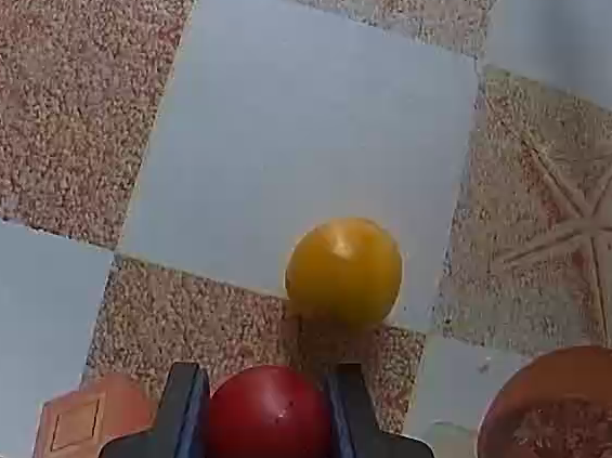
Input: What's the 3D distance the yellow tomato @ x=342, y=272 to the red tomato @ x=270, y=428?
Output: Roughly 3.0cm.
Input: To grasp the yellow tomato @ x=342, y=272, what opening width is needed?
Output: Roughly 2.1cm.
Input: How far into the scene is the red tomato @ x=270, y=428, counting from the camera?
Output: Roughly 10.8cm.
